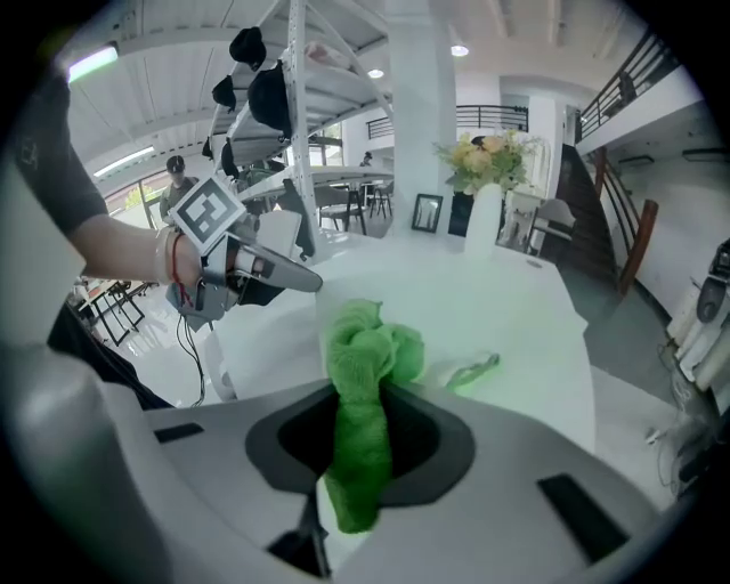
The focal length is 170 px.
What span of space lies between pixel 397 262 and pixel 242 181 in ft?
5.130

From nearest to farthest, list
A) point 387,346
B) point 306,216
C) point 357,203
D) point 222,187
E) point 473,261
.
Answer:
point 387,346
point 222,187
point 473,261
point 306,216
point 357,203

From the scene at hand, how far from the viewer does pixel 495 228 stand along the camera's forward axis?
33.0cm

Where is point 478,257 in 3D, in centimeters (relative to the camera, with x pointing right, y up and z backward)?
(27.3, 9.0, -37.8)

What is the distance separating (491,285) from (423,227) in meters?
0.458

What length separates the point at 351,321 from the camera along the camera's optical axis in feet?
0.362

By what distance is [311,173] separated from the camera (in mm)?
456

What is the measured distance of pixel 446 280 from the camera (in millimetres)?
345

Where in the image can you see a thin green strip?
(475, 372)

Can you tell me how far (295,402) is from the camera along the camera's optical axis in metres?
0.067

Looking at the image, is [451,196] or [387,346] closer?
[387,346]

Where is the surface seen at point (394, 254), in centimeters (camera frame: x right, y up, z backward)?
(7.4, 11.1, -48.2)

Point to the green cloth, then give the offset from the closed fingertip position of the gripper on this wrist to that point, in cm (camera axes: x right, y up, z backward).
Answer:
(362, 376), offset (0.4, 1.0, 2.2)

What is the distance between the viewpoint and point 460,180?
32.9 centimetres

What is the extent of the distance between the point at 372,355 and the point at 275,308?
0.268 metres

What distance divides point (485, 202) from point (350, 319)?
407 millimetres

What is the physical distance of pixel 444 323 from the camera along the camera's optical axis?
239 millimetres

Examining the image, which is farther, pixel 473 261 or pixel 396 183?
pixel 396 183

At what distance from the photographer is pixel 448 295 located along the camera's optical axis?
0.296 metres
